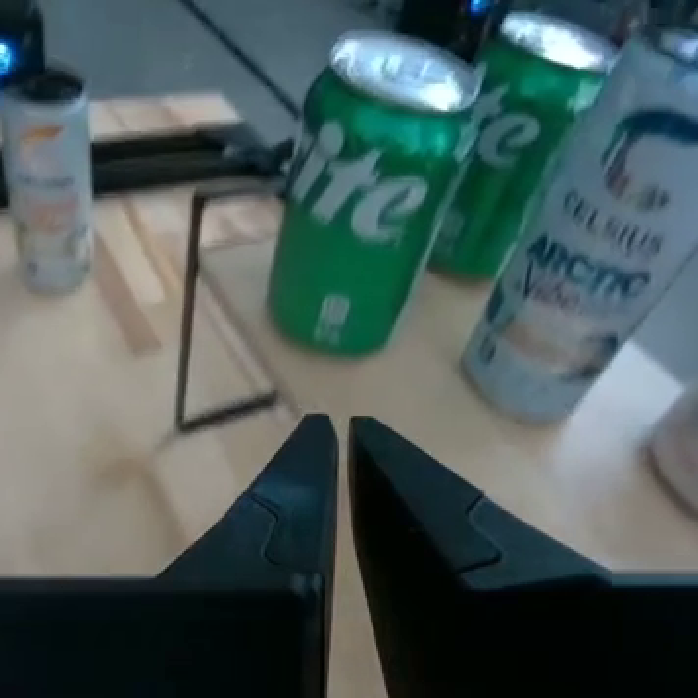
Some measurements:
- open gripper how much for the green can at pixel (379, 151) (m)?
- roughly 0.058 meters
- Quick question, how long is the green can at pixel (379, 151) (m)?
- roughly 0.130 meters
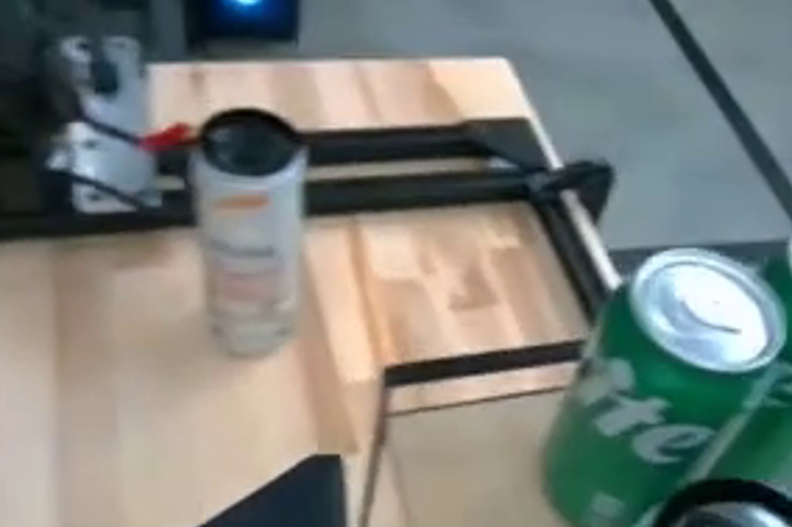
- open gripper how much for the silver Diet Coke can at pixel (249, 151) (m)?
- roughly 0.055 meters
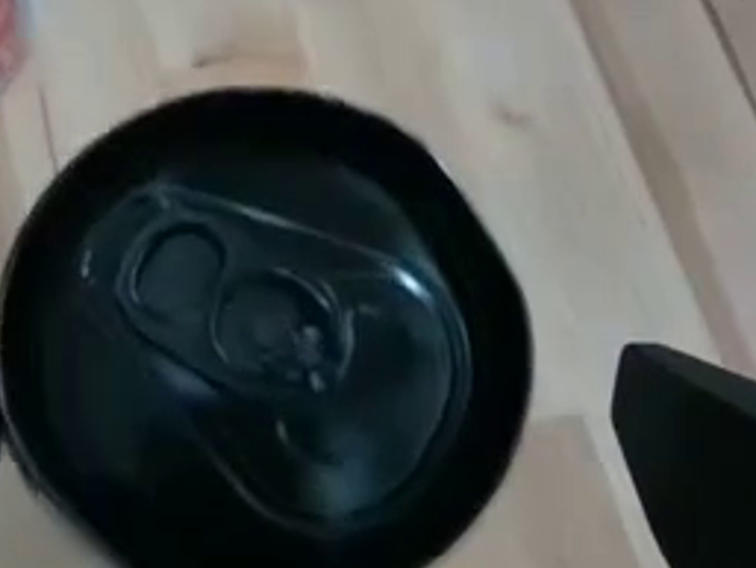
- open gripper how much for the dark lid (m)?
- roughly 0.054 meters
